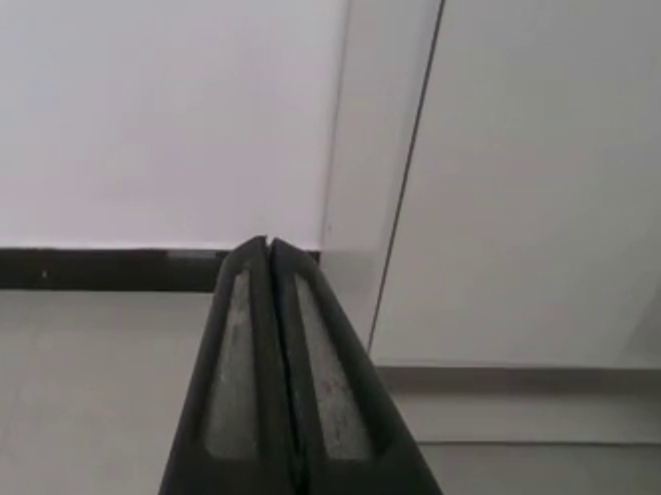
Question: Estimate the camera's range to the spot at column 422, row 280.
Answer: 0.539 m, roughly.

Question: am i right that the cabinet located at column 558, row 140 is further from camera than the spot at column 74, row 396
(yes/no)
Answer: no

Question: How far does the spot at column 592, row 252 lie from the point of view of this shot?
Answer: About 0.543 m from the camera.

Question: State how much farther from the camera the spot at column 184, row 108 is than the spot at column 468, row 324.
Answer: 0.091 m farther.

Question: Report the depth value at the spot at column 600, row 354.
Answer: About 0.620 m.

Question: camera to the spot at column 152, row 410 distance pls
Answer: About 0.656 m.

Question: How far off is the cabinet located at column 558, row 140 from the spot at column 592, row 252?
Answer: Around 0.111 m.

